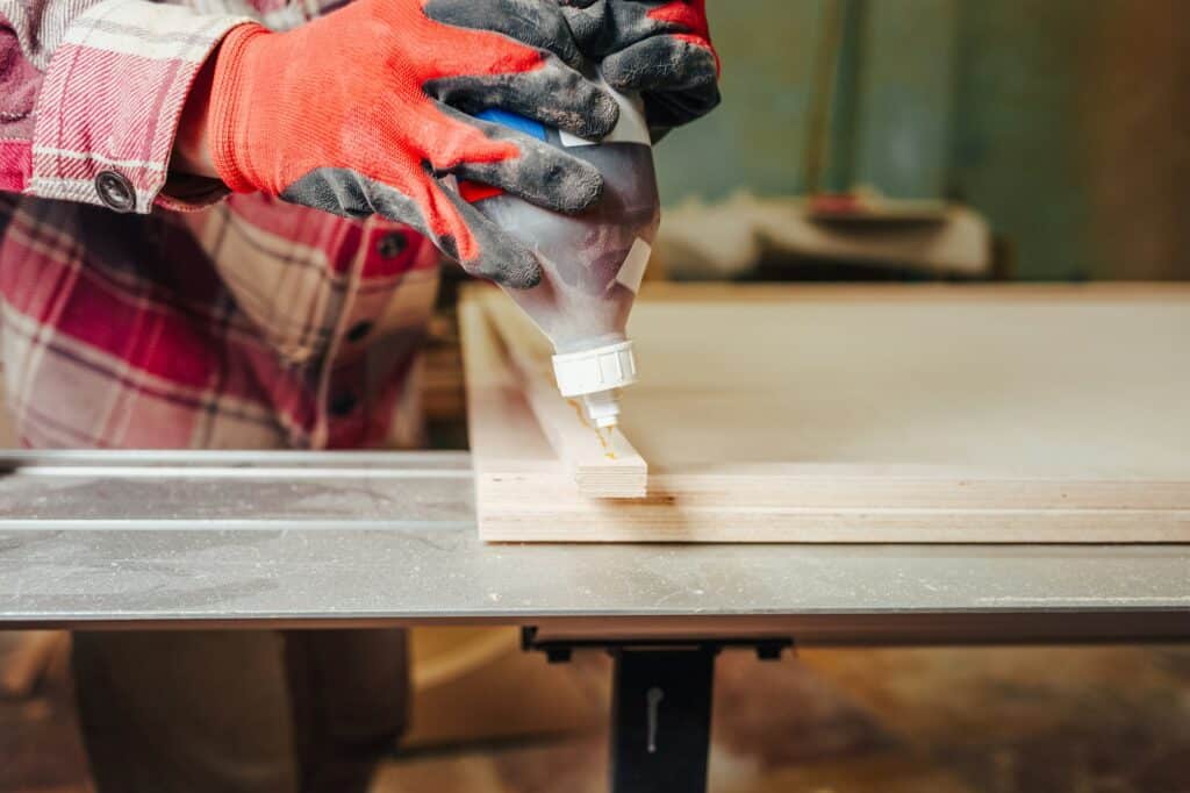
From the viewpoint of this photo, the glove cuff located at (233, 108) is 82cm away.
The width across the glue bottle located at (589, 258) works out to 9cm.
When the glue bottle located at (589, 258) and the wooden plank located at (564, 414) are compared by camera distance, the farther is the wooden plank.
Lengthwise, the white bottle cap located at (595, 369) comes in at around 4cm.
